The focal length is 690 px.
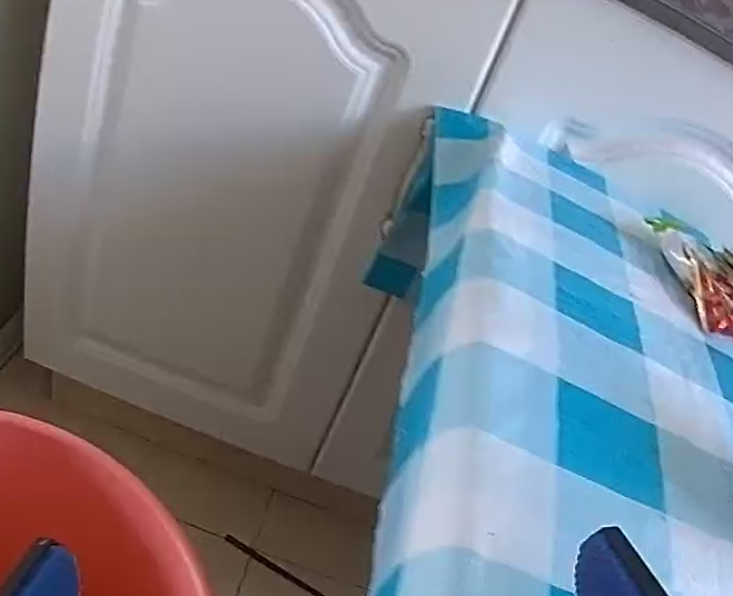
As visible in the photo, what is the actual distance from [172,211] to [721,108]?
519 millimetres

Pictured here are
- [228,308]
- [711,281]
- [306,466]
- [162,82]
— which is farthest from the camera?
[306,466]

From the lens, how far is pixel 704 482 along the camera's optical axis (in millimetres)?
275

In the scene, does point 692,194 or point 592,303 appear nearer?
point 592,303

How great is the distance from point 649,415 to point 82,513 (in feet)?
0.88

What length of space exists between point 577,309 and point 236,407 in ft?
1.71

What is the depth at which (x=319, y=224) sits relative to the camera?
0.64 metres

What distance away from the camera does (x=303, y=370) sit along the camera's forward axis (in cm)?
73.4

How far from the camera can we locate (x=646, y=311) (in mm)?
384

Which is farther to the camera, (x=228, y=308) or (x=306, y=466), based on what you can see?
(x=306, y=466)

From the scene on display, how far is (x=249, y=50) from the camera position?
55.5 centimetres

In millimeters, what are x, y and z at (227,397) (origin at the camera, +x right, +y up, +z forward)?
(-162, -115, 778)

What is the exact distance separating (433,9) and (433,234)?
200 mm

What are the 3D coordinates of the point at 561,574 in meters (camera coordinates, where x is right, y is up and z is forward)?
(0.066, -0.090, 0.206)

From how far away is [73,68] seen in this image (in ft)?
1.91

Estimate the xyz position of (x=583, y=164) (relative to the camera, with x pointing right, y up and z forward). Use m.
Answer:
(0.187, 0.118, 0.562)

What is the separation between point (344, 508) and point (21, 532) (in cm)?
62.7

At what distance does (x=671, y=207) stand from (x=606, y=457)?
1.249ft

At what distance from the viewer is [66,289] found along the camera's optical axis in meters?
0.73

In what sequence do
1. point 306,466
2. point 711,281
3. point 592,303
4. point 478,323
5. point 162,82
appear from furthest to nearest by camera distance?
point 306,466
point 162,82
point 711,281
point 592,303
point 478,323

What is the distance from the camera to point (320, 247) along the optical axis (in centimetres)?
64.9

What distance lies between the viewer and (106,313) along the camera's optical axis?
29.12 inches

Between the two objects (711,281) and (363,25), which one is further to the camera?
(363,25)
